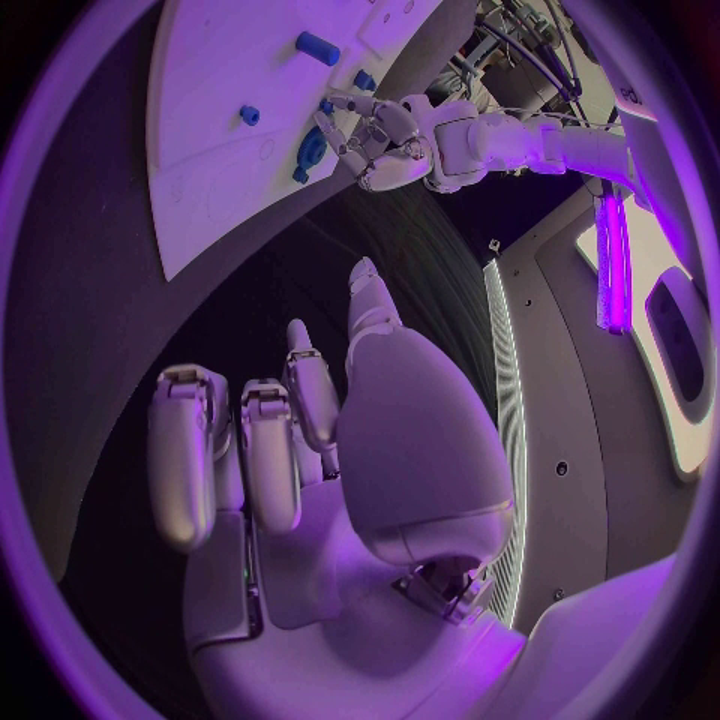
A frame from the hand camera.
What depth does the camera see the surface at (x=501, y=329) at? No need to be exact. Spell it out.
one hundred ninety-three centimetres
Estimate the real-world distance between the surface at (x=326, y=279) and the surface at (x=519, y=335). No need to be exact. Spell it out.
two hundred six centimetres
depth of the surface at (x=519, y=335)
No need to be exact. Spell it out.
one hundred sixty-nine centimetres
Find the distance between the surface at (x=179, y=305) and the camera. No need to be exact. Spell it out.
twenty-one centimetres
